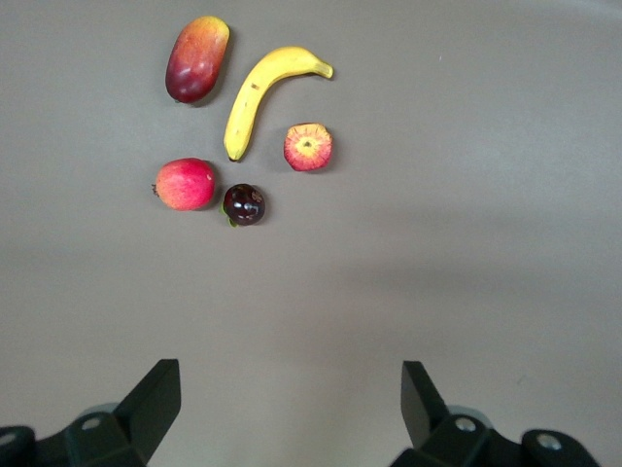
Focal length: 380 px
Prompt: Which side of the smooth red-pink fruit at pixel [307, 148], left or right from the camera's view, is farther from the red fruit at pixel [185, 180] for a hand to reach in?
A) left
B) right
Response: B

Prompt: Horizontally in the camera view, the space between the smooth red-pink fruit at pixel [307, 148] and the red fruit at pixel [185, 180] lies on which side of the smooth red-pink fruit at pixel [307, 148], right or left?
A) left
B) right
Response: A

